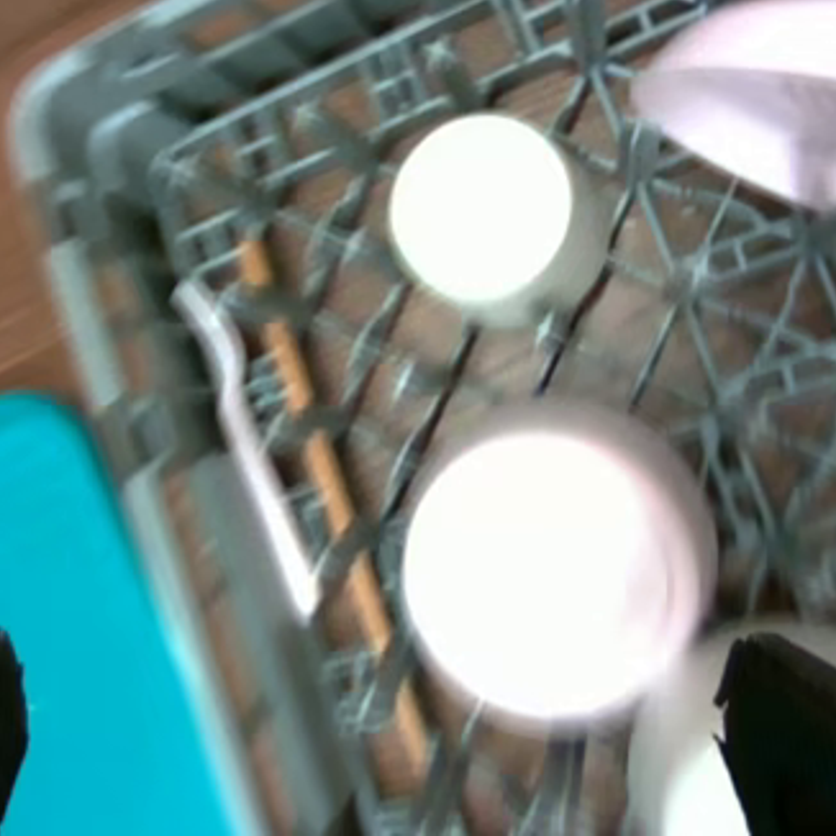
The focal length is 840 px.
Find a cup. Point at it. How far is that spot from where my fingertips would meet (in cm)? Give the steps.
Where the fingertips would meet: at (370, 676), depth ≈ 9.5 cm
Cup: at (483, 209), depth ≈ 25.8 cm
Ahead = object depth − fingertip depth = 25.8 − 9.5 = 16.3 cm
Right of the fingertips ≈ 3.5 cm
Down from the fingertips ≈ -8.5 cm
Straight-line distance = √(ahead² + right² + down²) = √(16.3² + 3.5² + (-8.5)²) = 18.7 cm
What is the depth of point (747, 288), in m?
0.336
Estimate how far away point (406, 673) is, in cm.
37.2
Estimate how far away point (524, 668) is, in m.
0.280
